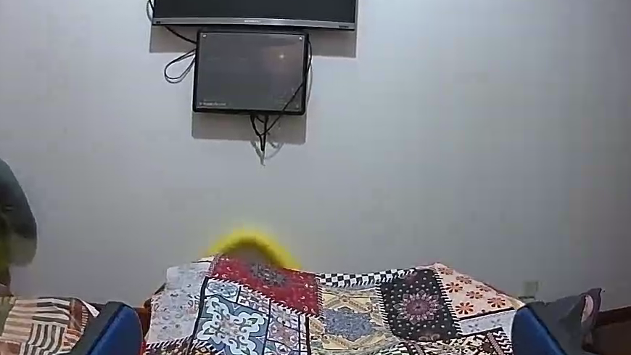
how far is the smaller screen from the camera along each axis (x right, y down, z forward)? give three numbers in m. (-0.262, -0.372, 1.504)
